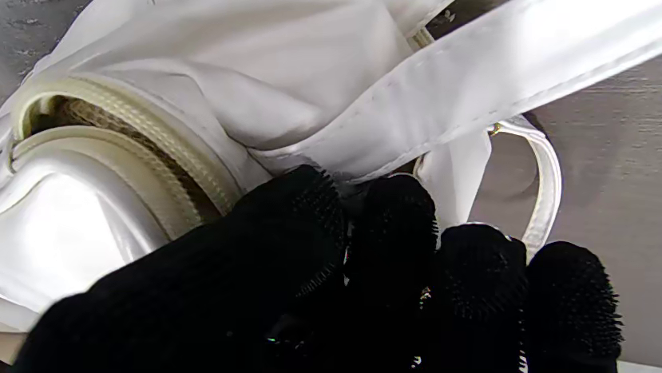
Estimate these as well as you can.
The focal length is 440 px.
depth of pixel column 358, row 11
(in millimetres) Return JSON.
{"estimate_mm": 114}
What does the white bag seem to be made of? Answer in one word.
Leather
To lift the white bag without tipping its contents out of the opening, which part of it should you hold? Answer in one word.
Strap
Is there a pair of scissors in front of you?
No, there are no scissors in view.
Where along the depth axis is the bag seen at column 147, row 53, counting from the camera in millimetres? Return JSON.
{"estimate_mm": 121}
